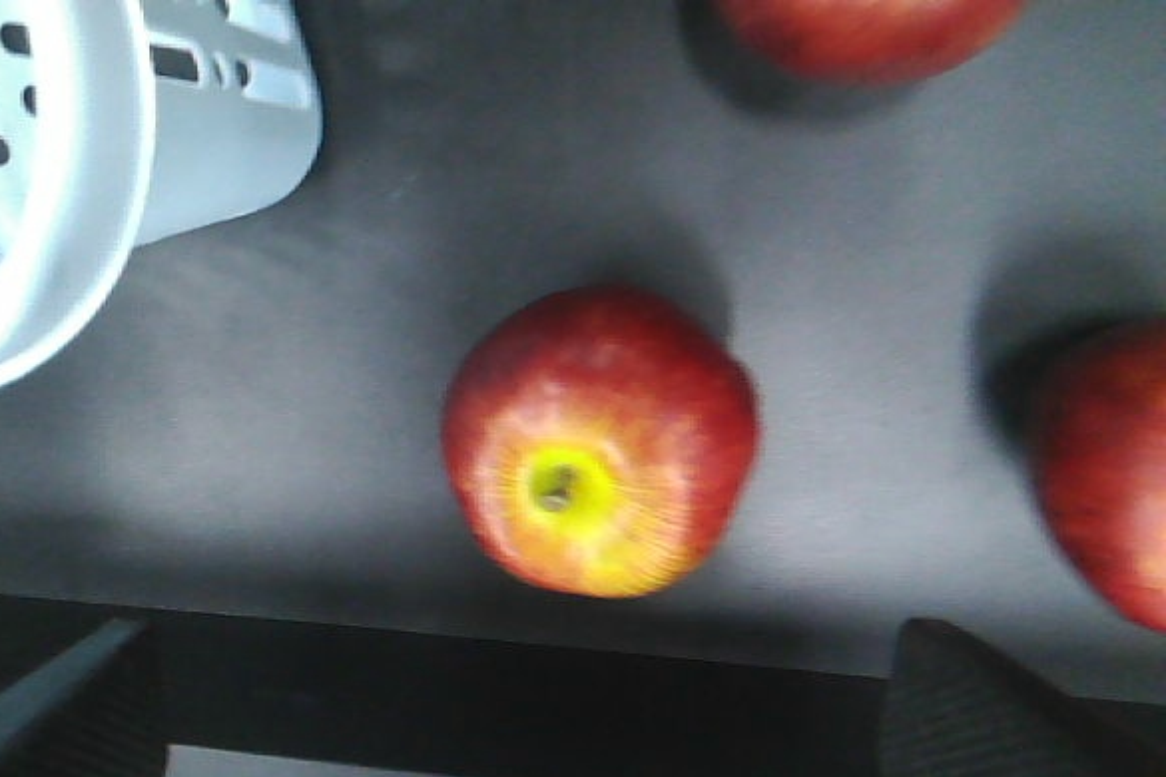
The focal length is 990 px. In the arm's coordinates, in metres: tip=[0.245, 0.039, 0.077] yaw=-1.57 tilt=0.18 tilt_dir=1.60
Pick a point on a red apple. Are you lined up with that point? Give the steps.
Red apple: pixel (600, 423)
Going straight down, the gripper lands at: (604, 433)
Offset right in the picture ≈ -0.001 m
Offset up in the picture ≈ 0.002 m
Picture right, in the arm's axes = (cos(yaw), sin(yaw)) = (cos(-1.57), sin(-1.57)) = (0.001, -1.000)
Picture up, in the arm's axes = (-sin(yaw), cos(yaw)) = (1.000, 0.001)
Move = offset right · picture right + offset up · picture up = -0.001 · (0.001, -1.000) + 0.002 · (1.000, 0.001) = (0.002, 0.001) m
Target = tip + move = (0.245, 0.039) + (0.002, 0.001) = (0.247, 0.040) m
Distance to move = √(0.002² + 0.001²) = 0.002 m
Lined up (within 0.02 m)? 0.002 < 0.02, so yes
